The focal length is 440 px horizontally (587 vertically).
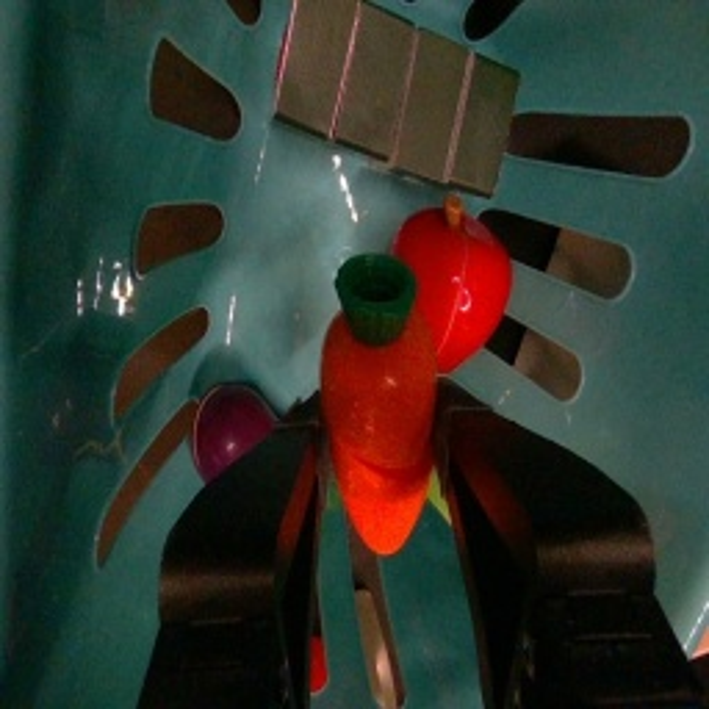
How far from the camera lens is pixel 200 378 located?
0.634ft

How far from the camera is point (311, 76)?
0.498ft

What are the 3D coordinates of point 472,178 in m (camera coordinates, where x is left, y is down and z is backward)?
(-0.045, -0.051, -0.170)

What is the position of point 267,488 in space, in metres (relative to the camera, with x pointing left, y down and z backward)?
(0.018, 0.020, -0.086)

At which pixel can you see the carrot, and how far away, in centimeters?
[380, 411], 10.7 centimeters

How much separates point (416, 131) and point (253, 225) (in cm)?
7.6

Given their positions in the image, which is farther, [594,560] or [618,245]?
[618,245]

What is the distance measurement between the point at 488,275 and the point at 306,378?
9.4cm

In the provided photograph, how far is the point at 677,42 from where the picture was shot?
0.429ft

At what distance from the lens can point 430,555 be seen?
212 millimetres

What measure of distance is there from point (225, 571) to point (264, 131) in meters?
0.149

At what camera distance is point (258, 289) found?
0.198m

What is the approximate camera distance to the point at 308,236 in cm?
20.0

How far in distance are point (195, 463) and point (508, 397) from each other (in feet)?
0.452

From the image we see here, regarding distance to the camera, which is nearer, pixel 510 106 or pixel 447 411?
pixel 447 411

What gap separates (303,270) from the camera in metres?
0.203

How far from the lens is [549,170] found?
0.569ft

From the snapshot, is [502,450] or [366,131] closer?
[502,450]
